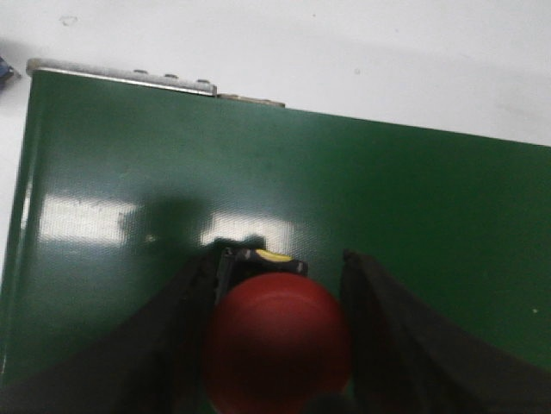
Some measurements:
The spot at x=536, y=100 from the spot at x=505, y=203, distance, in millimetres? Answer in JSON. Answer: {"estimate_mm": 136}
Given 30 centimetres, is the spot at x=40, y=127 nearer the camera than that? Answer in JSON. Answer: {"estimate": true}
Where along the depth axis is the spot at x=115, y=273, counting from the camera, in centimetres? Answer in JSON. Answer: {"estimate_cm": 17.8}
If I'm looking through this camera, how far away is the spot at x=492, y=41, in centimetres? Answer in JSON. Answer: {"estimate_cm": 30.8}
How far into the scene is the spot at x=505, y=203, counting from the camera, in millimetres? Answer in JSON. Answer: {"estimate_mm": 220}
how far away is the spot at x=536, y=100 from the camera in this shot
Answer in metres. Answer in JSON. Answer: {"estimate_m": 0.311}
